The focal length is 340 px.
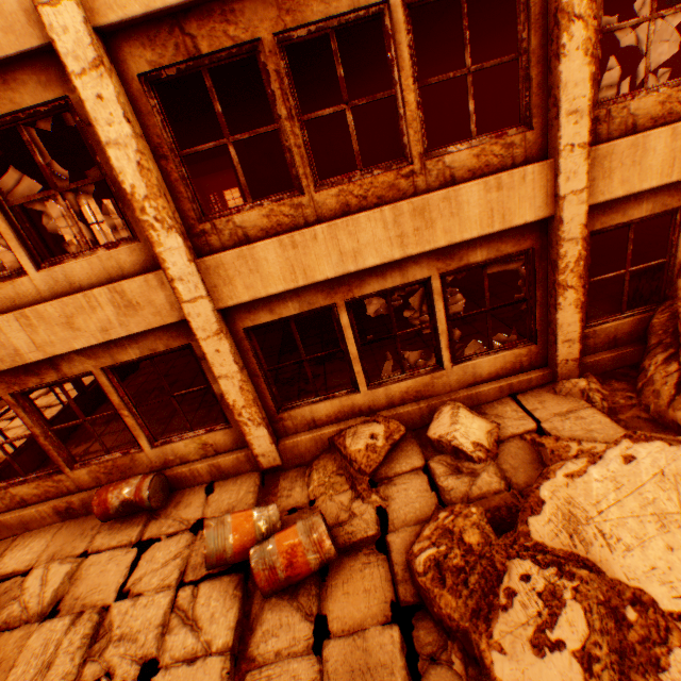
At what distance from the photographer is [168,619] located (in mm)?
3896

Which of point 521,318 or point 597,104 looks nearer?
point 597,104

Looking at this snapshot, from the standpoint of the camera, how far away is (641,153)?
424cm

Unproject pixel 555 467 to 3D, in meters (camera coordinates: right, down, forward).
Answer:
(2.17, 1.28, 3.43)

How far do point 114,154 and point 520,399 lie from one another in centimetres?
630

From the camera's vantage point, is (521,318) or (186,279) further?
(521,318)

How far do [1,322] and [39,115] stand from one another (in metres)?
2.57

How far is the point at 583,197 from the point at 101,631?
7.82 m

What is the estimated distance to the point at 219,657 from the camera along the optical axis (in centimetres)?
344

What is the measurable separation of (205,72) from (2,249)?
6000cm

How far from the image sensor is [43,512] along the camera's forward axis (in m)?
5.71

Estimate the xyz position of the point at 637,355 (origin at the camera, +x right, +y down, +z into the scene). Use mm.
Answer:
(4790, 249, 5484)

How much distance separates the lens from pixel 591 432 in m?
4.41

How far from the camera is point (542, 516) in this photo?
3.20 meters

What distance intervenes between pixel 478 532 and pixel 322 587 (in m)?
1.90

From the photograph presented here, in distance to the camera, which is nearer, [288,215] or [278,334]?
[288,215]

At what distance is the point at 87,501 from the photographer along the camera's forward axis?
5699 millimetres

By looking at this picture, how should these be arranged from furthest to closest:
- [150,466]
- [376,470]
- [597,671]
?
[150,466] > [376,470] > [597,671]

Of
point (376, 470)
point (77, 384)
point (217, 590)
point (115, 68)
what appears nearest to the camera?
point (115, 68)

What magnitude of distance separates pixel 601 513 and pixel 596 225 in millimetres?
3765

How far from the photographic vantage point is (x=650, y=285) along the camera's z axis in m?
5.62

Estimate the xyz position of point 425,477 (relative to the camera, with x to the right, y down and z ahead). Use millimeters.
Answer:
(1175, 1900, 4730)

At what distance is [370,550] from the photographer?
4.08m
